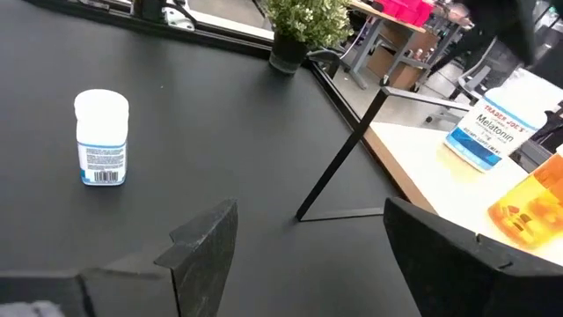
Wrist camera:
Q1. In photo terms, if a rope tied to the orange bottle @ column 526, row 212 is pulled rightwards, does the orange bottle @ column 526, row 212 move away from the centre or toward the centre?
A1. Away from the centre

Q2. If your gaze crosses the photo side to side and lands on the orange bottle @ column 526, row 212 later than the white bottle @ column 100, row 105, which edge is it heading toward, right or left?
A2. Right

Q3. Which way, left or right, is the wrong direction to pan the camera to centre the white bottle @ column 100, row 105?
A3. Right

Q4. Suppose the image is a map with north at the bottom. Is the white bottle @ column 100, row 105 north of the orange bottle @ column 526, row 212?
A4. No

